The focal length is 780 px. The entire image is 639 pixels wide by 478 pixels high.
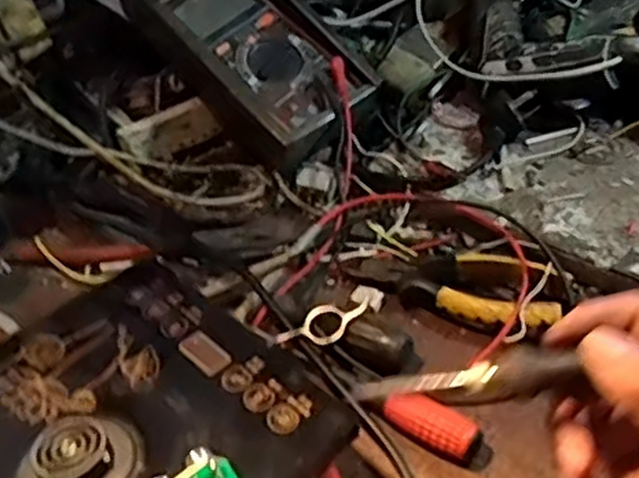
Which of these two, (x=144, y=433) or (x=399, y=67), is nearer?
(x=144, y=433)

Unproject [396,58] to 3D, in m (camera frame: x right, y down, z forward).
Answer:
(0.069, -0.160, 0.691)

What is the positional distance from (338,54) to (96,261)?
0.808 ft

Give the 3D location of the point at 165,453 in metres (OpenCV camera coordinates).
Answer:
(-0.077, 0.108, 0.394)

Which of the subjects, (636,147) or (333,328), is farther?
(636,147)

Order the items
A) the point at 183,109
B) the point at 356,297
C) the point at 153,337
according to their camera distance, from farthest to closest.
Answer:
the point at 183,109, the point at 356,297, the point at 153,337

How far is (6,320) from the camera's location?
54.6 cm

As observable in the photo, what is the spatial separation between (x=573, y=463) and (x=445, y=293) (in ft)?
0.571

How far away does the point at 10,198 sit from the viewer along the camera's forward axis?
629mm

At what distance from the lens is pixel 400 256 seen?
55.5cm

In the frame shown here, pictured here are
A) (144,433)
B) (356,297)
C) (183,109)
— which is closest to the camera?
(144,433)

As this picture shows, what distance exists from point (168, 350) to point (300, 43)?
304 mm

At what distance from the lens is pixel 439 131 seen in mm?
633

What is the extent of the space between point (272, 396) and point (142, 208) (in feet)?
0.897

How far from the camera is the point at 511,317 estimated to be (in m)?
0.473

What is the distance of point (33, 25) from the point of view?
2.085ft

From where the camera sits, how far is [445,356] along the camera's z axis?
486mm

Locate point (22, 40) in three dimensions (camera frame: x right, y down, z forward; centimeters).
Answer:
(-23.0, -15.4, 63.3)

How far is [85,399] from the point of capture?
1.401 ft

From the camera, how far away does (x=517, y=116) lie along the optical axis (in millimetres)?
593

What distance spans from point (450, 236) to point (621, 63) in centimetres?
18.2

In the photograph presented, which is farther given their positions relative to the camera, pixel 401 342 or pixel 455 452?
pixel 401 342

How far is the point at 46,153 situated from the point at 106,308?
238 millimetres
